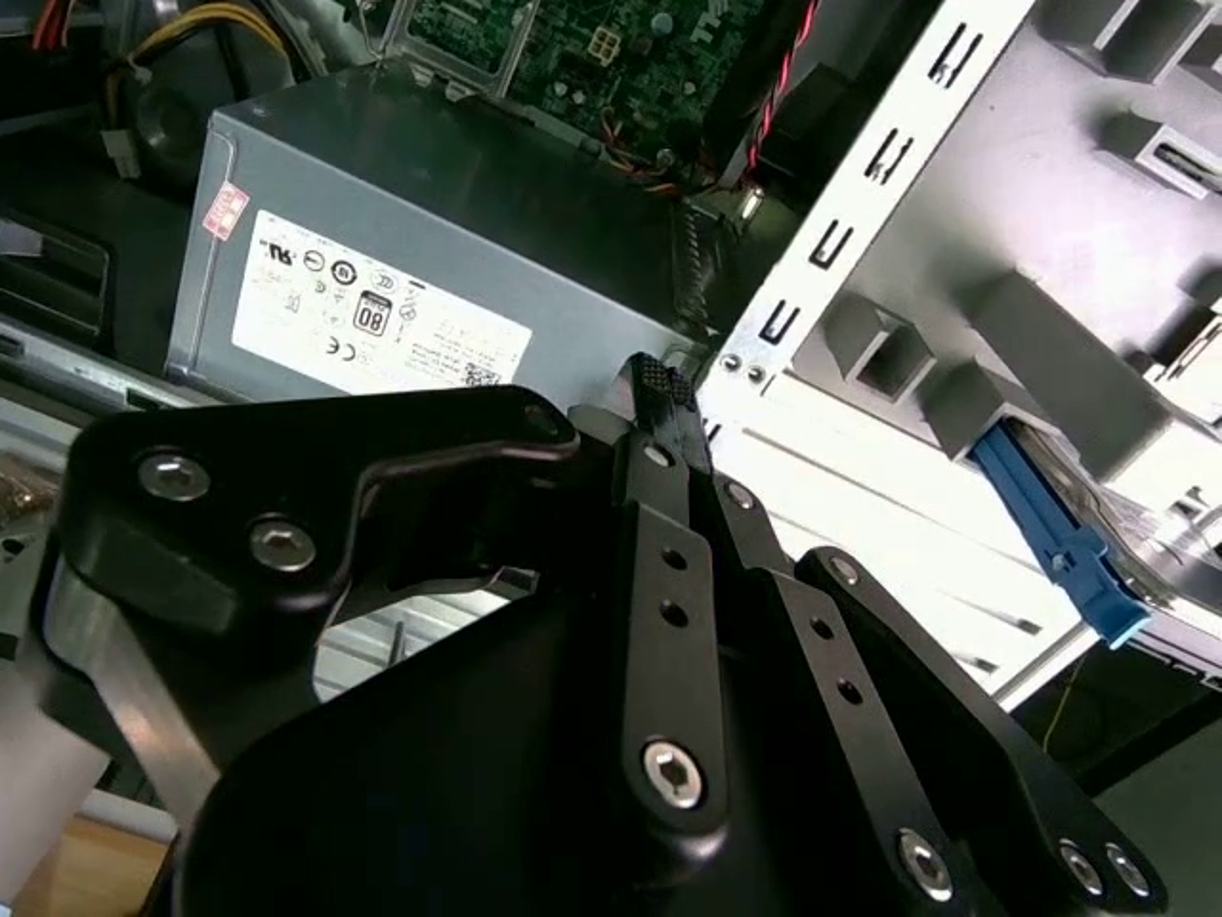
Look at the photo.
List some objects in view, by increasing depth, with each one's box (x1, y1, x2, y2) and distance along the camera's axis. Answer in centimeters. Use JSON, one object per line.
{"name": "grey power supply unit", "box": [168, 61, 693, 407], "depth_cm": 19.7}
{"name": "blue plastic drive bracket", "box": [972, 424, 1149, 650], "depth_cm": 27.6}
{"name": "green circuit board", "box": [409, 0, 766, 160], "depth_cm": 29.6}

